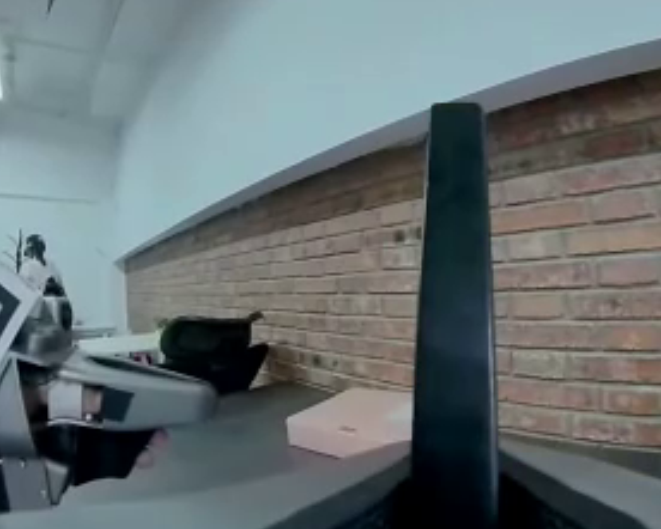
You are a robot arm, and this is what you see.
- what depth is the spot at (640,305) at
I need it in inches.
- It's about 17.6in away.
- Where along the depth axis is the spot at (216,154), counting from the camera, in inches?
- Estimated at 60.3in.
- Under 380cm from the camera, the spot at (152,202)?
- yep
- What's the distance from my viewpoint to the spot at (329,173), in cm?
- Somewhere near 111.6cm.
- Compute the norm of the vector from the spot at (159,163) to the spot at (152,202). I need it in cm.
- About 25.8cm.
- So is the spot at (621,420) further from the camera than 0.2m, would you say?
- yep
